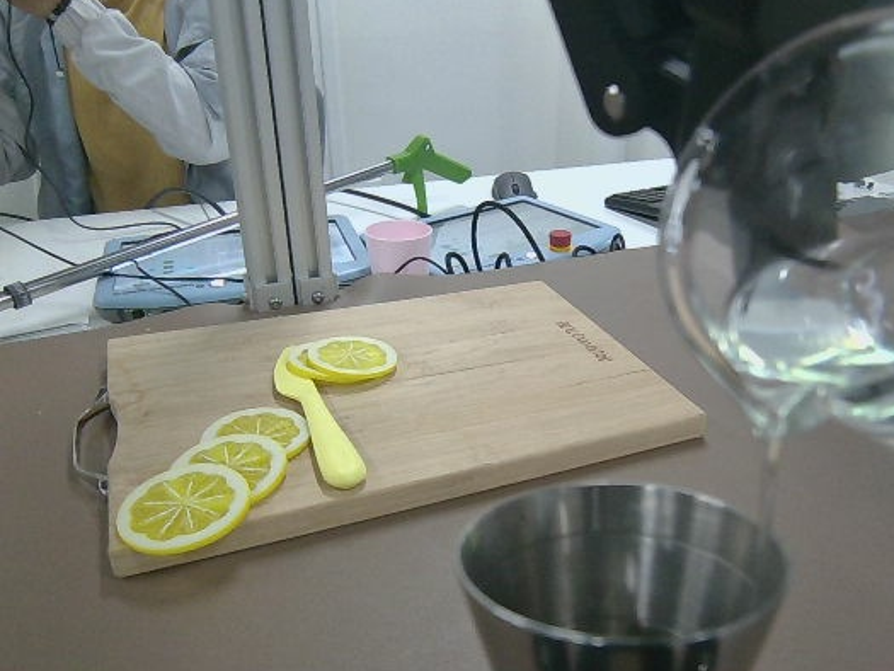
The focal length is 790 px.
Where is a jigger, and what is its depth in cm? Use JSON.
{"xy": [625, 600], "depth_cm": 13.5}
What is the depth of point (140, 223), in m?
1.11
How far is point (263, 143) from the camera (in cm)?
56.6
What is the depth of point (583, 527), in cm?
13.6
